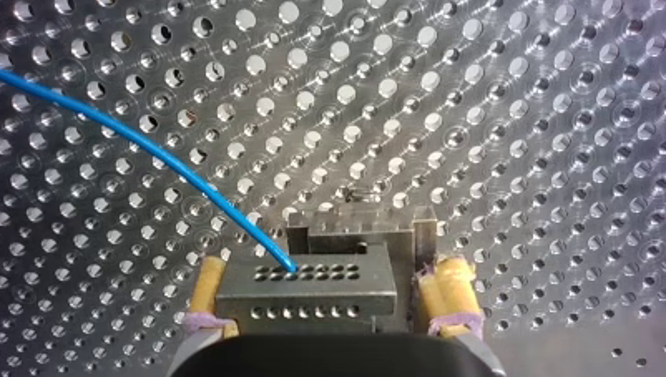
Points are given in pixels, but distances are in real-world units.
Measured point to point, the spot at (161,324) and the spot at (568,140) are 0.271 m apart.
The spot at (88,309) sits 0.321 m from the camera.
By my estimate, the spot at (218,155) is 0.276 m from the camera.
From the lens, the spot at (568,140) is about 0.272 m away.
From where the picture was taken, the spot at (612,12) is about 0.244 m away.
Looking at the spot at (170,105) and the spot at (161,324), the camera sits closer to the spot at (170,105).
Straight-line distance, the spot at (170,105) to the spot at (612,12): 0.224 m.
